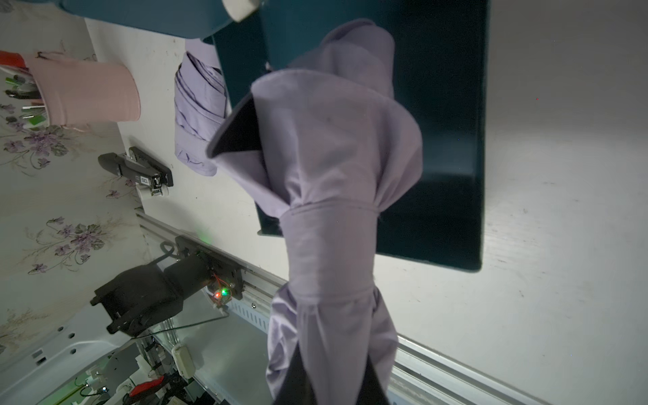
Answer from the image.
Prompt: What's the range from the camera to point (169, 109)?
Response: 0.354 m

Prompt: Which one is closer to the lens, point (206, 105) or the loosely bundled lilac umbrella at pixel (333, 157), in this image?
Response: The loosely bundled lilac umbrella at pixel (333, 157)

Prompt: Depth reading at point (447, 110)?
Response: 0.162 m

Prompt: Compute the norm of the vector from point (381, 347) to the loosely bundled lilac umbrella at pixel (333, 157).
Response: 0.061 m

